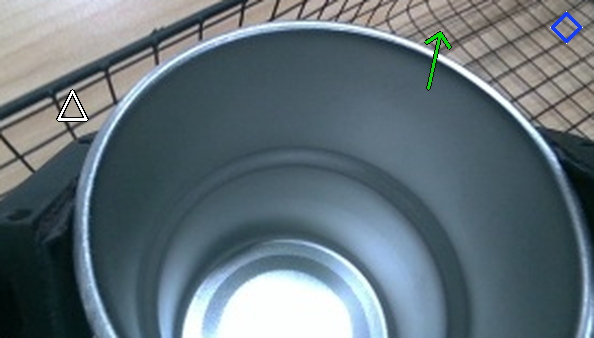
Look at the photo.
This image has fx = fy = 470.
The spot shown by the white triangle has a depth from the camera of 0.189 meters.
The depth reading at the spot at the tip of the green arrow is 0.230 meters.
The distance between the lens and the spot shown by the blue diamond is 0.245 meters.
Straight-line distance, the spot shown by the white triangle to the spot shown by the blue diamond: 0.244 meters.
